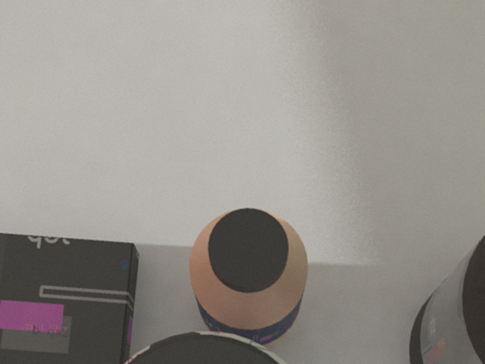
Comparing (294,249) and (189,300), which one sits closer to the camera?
(294,249)

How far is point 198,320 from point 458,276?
0.543 ft

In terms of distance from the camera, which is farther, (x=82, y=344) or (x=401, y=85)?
(x=401, y=85)

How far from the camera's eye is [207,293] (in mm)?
483

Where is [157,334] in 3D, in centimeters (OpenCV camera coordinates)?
(-4.0, 7.1, 57.5)

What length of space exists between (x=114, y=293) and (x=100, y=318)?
13mm

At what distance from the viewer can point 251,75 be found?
0.61m

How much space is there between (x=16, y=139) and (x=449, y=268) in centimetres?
21.7

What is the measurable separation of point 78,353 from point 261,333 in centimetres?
8.6

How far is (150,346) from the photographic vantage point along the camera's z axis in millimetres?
447

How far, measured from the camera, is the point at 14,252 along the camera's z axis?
55.4 centimetres

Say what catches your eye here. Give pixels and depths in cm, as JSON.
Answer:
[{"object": "bottle", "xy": [249, 274], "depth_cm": 45.4}]

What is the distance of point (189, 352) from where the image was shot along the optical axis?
42.7cm

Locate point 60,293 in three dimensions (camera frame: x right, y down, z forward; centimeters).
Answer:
(-8.1, 4.9, 54.9)

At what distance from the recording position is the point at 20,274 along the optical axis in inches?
21.72

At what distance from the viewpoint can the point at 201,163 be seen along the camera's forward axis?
595 mm

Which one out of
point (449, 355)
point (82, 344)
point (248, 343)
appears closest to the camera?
point (248, 343)

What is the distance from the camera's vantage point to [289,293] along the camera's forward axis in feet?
1.58
